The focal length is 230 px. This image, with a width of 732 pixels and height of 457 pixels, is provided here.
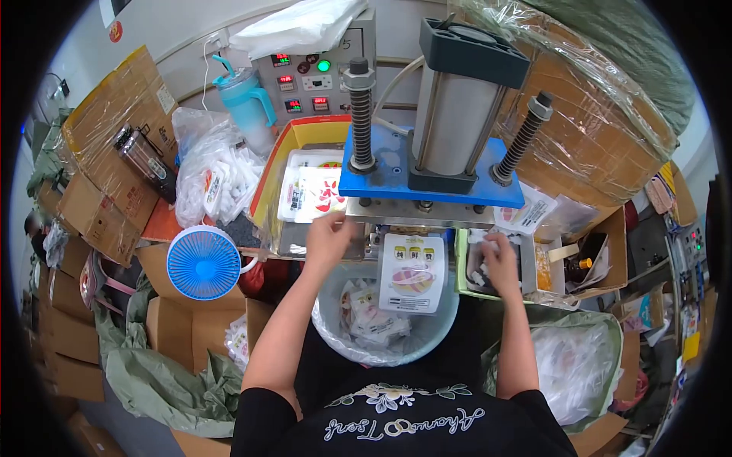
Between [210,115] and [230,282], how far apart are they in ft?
1.841

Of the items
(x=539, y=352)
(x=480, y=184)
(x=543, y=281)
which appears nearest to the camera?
(x=480, y=184)

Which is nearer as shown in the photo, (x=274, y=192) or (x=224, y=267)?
(x=224, y=267)

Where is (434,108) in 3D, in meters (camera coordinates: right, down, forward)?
(0.053, -0.102, 0.168)

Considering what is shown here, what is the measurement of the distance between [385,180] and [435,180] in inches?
2.33

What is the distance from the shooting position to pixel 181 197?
47.5 centimetres

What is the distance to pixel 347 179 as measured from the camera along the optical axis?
26.5 cm

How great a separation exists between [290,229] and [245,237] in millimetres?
128

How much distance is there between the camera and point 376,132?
0.300 meters

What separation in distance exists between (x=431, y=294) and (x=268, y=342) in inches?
11.42

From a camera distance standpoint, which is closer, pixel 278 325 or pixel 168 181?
pixel 278 325

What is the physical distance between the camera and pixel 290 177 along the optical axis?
491 mm

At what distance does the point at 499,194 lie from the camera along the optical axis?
0.257 meters

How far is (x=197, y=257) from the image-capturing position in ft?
1.197

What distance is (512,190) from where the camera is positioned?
0.847 feet

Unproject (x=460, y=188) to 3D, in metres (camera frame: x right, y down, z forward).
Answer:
(0.102, -0.050, 0.247)

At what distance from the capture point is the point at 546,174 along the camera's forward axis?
305 mm

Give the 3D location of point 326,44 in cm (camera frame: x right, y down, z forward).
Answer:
(-8.0, -34.9, 32.5)

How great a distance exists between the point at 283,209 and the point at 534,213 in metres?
0.514

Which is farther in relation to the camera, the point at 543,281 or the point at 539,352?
the point at 539,352

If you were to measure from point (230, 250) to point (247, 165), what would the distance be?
251 mm

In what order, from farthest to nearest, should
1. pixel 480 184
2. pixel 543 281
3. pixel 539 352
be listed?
pixel 539 352 → pixel 543 281 → pixel 480 184

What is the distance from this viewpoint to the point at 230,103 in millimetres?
449
